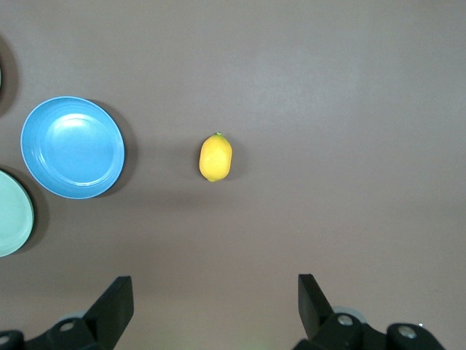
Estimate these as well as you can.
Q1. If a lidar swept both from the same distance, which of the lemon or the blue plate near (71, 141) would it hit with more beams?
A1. the blue plate

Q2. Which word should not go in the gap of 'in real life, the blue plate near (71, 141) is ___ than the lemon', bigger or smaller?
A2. smaller

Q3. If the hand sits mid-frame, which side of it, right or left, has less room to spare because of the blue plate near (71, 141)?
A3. left

